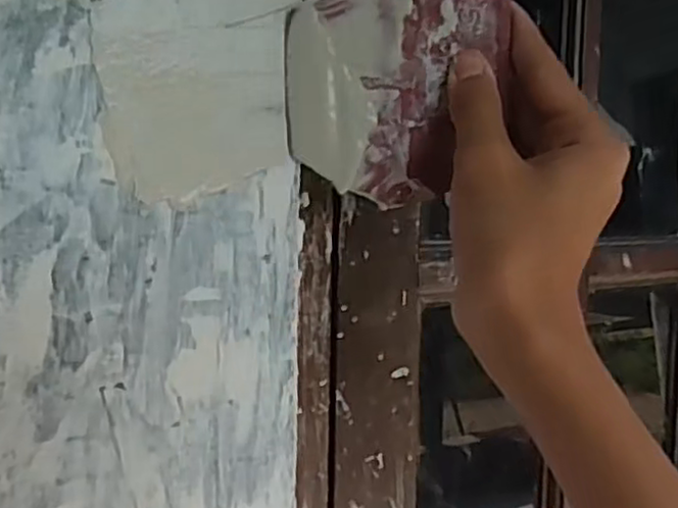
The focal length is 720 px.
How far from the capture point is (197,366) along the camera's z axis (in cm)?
30.7

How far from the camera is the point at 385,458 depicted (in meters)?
0.398

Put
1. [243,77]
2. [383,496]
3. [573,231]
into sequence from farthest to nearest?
[383,496], [243,77], [573,231]

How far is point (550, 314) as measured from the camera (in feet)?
0.850

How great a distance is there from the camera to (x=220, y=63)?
0.296 meters

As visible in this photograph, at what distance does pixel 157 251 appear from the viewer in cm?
29.5

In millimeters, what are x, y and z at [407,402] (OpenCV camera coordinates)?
(38, 83, 400)

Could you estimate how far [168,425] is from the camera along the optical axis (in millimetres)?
303

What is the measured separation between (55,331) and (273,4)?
0.161 m

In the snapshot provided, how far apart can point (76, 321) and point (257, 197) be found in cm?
9.0

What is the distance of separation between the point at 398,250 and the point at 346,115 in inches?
4.05

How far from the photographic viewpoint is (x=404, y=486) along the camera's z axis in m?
0.406

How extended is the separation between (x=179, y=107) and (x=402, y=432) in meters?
0.217

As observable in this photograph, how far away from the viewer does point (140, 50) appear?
282mm

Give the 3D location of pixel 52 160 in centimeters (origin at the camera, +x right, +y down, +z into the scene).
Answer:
(-10.7, -3.5, 27.1)

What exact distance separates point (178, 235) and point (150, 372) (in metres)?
0.058

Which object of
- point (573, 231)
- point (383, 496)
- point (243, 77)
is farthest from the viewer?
point (383, 496)

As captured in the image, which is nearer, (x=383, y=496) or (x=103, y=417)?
(x=103, y=417)

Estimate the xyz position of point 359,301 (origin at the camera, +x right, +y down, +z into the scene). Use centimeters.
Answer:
(1.1, 2.5, 38.2)

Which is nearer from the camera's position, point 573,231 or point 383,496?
point 573,231

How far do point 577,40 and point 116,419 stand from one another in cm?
34.7

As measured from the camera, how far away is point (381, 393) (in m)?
0.393

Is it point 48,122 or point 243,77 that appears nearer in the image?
point 48,122
